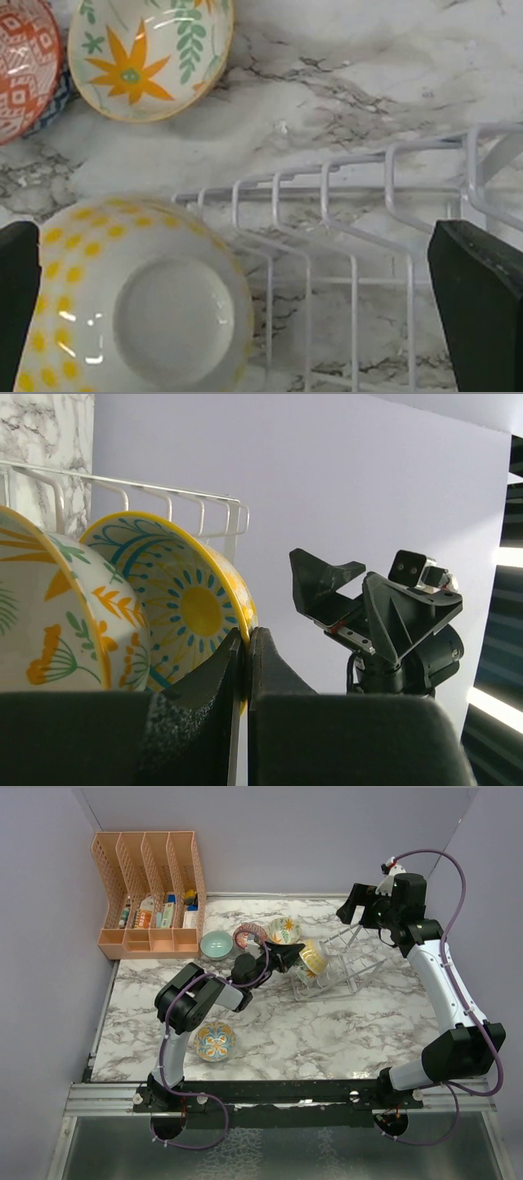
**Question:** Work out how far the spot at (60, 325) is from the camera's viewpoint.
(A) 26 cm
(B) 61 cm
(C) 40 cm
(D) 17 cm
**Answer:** (A)

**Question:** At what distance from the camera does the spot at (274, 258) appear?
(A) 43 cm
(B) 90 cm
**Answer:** (A)

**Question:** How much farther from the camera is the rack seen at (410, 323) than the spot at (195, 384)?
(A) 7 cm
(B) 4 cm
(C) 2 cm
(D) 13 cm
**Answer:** (D)

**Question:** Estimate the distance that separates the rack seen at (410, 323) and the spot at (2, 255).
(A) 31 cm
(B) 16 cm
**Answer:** (A)

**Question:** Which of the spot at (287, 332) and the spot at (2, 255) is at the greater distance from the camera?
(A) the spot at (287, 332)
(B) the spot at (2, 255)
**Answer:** (A)

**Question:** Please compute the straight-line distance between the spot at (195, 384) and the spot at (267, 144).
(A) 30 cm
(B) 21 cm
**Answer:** (B)

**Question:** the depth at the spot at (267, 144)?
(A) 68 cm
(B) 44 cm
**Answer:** (B)

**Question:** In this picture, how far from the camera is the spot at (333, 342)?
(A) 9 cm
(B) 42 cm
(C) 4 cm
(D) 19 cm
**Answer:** (B)

